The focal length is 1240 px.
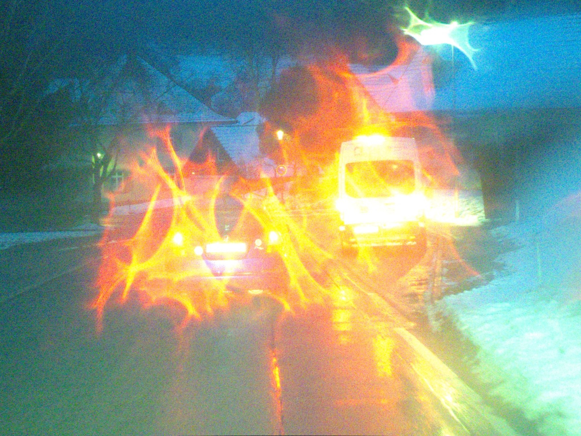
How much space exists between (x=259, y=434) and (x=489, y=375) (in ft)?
8.88

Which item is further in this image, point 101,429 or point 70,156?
point 70,156

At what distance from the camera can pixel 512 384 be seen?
9.24m

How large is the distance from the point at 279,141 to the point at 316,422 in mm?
66063

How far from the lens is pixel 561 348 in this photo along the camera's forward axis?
998 cm

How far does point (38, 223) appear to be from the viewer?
173 feet

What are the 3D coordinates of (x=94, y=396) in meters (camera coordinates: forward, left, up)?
(9.75, 1.53, -1.39)

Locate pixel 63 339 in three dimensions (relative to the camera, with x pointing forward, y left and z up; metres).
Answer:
(14.08, 2.57, -1.37)

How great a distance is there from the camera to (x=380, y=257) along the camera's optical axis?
92.5 feet

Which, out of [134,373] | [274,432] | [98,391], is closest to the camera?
[274,432]

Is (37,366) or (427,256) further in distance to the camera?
(427,256)

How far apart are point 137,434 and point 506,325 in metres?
4.96

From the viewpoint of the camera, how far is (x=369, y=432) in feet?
26.1

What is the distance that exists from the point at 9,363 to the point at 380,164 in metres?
17.1

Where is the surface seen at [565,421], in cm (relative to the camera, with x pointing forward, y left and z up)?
(757, -167, -123)

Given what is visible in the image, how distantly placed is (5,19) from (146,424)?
1200 inches

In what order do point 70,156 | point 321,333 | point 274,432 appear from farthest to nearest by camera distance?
point 70,156, point 321,333, point 274,432

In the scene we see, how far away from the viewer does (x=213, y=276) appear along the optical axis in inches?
641

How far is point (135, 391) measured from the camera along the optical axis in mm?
9887

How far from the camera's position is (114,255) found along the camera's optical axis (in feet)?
53.2

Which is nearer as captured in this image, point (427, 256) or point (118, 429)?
point (118, 429)

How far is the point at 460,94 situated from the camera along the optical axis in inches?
2776

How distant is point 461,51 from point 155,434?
6602 cm
